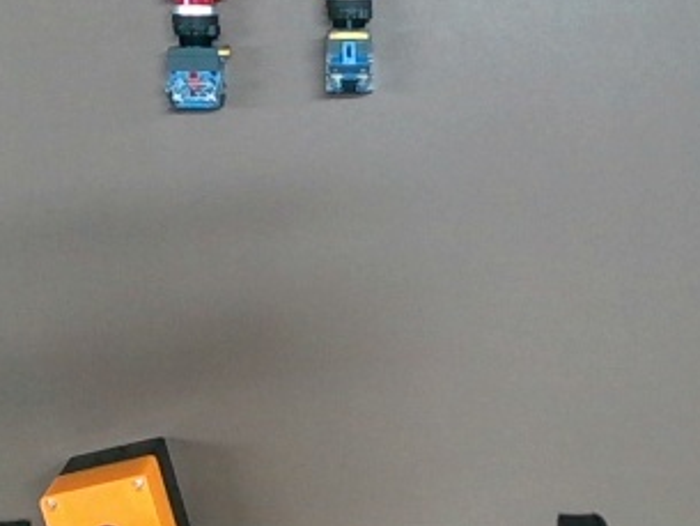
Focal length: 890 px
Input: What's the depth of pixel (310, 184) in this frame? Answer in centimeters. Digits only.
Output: 60.3
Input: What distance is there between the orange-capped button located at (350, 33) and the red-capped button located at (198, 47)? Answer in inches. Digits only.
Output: 3.8
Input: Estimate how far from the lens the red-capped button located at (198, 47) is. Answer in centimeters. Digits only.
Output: 56.2
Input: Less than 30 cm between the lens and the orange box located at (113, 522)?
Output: No.
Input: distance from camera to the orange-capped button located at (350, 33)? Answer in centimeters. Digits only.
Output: 55.1
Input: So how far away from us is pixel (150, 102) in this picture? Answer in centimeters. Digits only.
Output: 58.9
